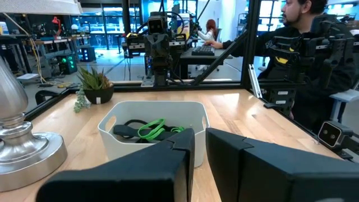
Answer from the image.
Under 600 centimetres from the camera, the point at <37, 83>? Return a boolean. true
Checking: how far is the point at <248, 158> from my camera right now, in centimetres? 6.0 centimetres
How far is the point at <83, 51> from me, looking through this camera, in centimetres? 413.8 centimetres
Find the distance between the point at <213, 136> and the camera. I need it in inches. 3.4 inches
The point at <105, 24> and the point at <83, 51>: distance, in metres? 0.804 metres
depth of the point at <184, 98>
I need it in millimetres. 667 millimetres
